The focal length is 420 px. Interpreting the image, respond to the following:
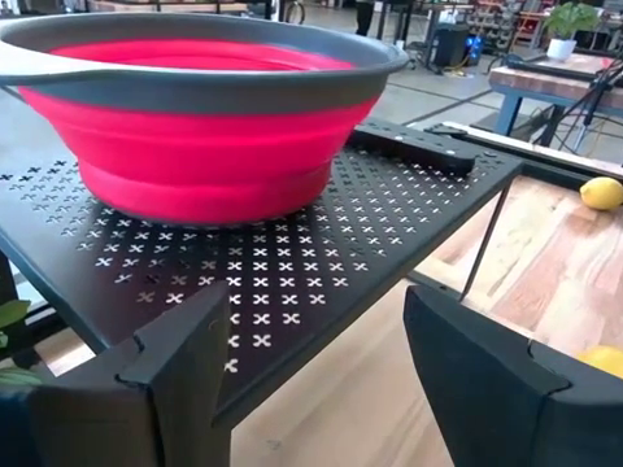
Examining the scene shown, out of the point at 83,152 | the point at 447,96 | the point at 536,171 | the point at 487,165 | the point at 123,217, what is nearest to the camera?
the point at 83,152

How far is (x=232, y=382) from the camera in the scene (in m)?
0.137

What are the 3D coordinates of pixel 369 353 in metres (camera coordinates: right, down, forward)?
(0.045, 0.096, 0.339)

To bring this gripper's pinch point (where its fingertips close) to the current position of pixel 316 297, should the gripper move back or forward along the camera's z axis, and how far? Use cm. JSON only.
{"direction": "forward", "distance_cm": 6.8}

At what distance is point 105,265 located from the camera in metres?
0.182

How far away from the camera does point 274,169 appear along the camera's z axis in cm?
19.0

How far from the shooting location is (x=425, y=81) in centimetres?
432.4

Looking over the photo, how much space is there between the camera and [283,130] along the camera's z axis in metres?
0.169

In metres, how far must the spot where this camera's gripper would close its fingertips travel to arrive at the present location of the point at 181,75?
0.089

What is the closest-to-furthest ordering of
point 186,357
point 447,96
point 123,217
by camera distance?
point 186,357, point 123,217, point 447,96

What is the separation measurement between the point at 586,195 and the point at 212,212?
0.592 meters

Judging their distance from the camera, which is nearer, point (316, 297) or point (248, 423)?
point (316, 297)

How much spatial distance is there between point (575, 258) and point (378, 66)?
41.8 cm

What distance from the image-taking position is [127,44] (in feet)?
0.920

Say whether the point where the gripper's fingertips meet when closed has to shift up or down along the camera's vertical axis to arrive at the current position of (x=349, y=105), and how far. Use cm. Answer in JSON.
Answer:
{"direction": "up", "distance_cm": 7.5}

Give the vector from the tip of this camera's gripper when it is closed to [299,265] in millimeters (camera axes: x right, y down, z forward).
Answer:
(-8, -5, 87)

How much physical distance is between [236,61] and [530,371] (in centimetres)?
29.0

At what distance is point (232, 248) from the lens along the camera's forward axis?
204 mm

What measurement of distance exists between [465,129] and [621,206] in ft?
0.973

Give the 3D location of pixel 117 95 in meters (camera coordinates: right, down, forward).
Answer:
(-0.068, -0.048, 0.142)

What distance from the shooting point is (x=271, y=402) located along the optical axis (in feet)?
0.951

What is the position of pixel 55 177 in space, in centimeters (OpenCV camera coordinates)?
(-15.8, -3.5, 24.7)

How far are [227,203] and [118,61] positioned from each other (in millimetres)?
158

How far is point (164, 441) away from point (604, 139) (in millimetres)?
3826

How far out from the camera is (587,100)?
1.379 metres

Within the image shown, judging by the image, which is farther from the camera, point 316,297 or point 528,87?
point 528,87

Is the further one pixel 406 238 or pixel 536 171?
pixel 536 171
